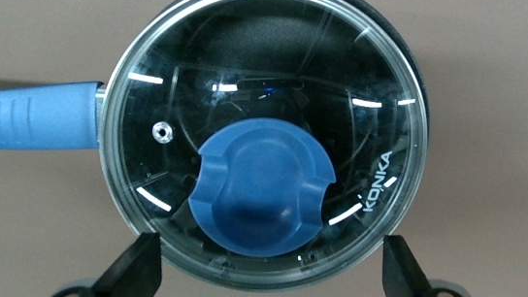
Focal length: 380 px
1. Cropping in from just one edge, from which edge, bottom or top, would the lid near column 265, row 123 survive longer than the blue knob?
bottom
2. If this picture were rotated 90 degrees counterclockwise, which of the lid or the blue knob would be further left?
the lid
